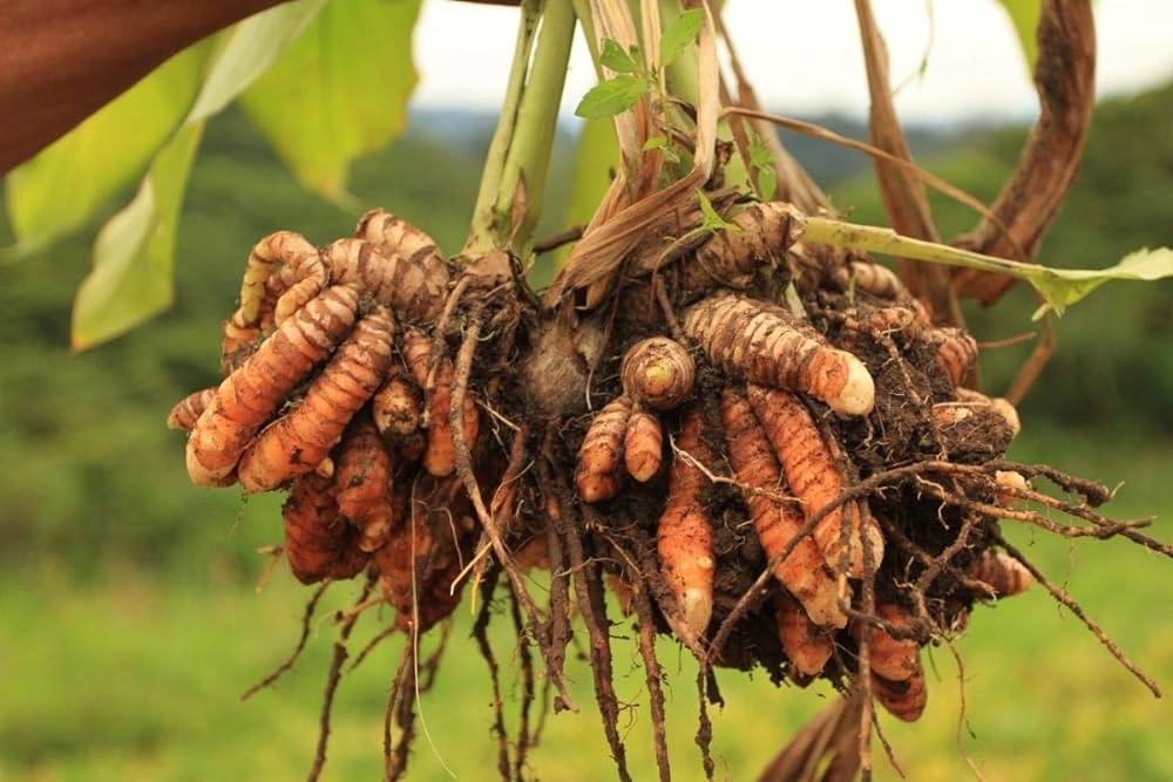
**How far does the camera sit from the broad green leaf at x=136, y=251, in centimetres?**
79.3 cm.

